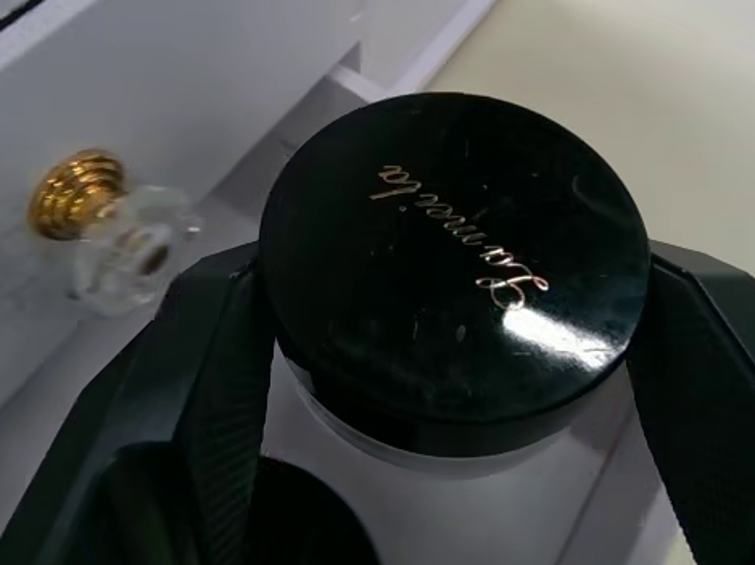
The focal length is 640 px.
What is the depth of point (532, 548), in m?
0.129
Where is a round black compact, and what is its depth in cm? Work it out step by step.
Position in the image: (456, 259)
Opposite edges: (259, 253), (645, 298)
Size in the image = √((645 − 259)² + (298 − 253)²) = 389 px
True size ≈ 4.7 cm
Distance = focal length × true size ÷ size in the image = 640 × 4.7 ÷ 389 = 7.7 cm
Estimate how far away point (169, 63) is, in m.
0.087
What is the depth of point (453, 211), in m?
0.082
